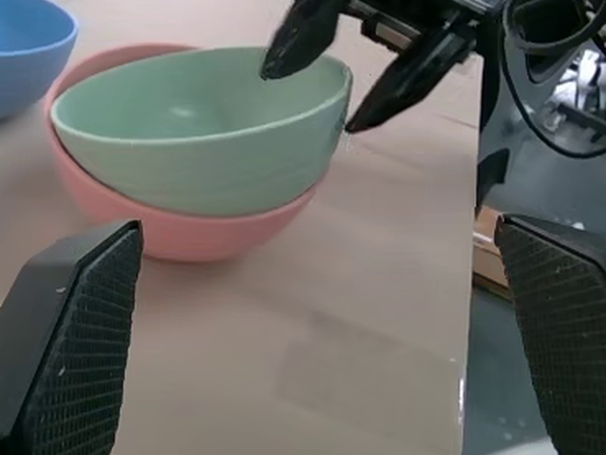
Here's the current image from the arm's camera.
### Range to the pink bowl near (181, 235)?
27.4 cm

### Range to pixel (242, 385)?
25.4 cm

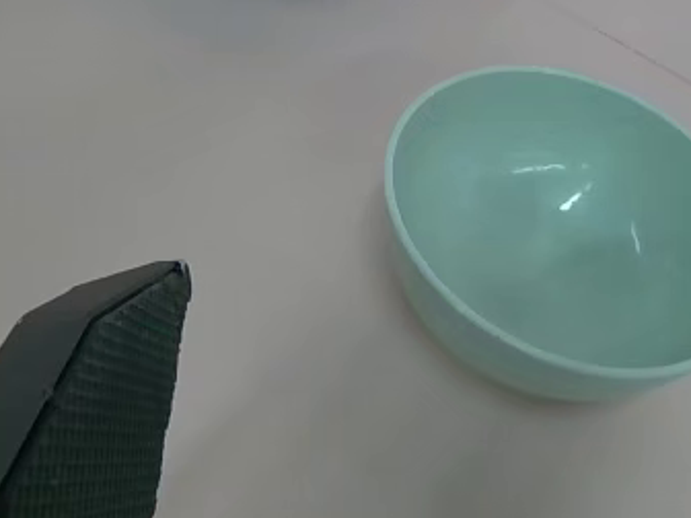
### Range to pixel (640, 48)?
40.6 cm

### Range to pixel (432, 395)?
26.0 cm

